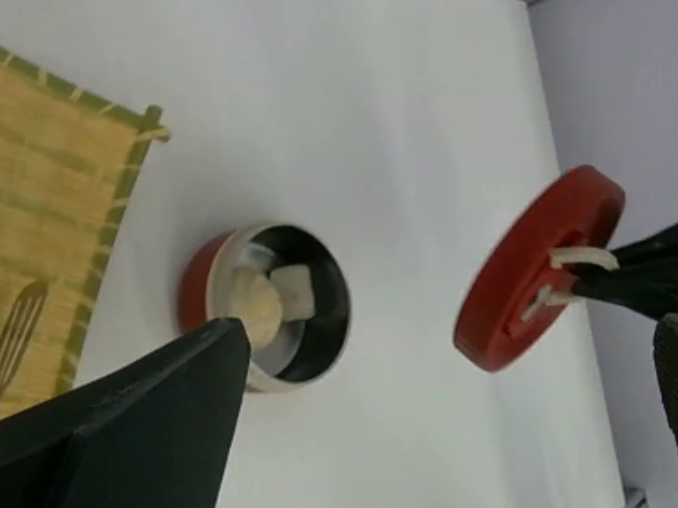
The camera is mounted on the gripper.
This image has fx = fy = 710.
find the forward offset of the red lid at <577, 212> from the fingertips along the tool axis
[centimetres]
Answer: 14.2 cm.
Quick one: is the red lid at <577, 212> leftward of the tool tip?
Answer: Nope.
